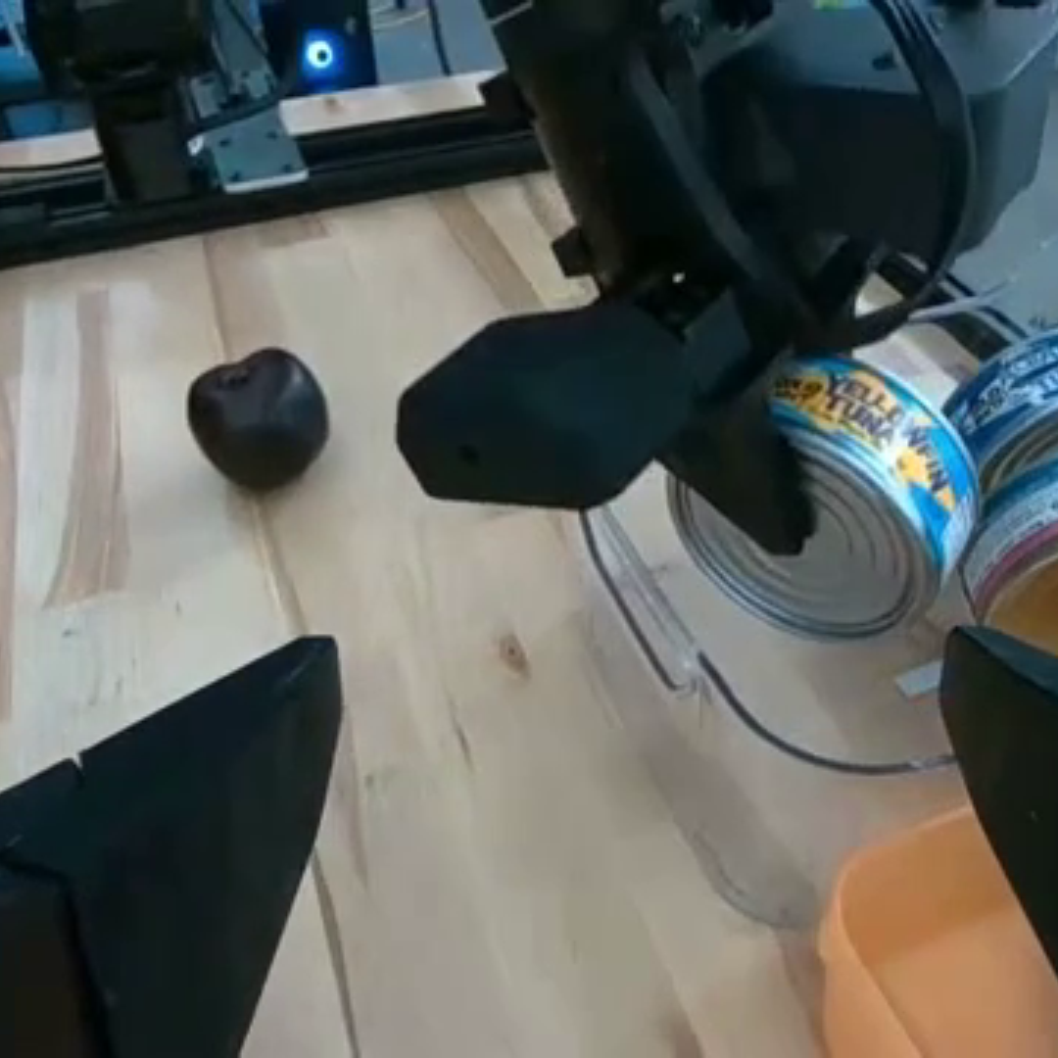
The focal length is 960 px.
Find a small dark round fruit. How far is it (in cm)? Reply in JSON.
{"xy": [257, 398], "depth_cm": 38.2}
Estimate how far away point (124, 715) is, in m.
0.33
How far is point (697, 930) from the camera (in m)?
0.28
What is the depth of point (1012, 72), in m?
0.18
